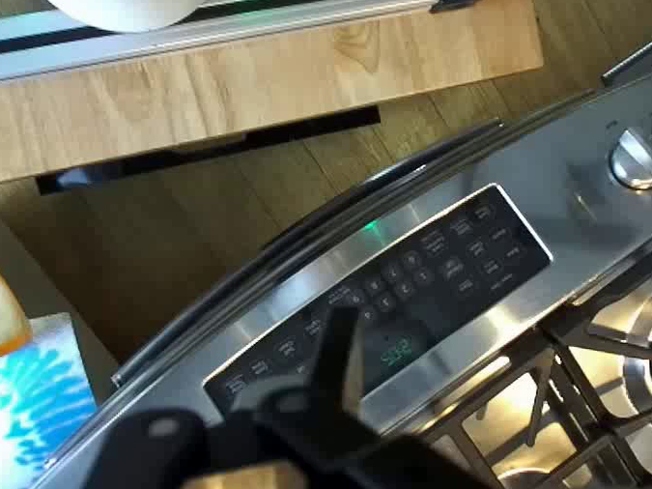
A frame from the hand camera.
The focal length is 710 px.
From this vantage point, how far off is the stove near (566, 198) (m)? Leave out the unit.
0.596
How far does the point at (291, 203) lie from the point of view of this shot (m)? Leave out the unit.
1.535
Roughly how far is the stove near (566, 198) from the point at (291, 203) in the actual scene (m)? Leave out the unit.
0.981
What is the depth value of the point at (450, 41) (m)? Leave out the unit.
0.590
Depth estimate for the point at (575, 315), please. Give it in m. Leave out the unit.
0.583
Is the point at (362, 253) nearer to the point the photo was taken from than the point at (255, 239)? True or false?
true
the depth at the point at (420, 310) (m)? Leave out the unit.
0.591
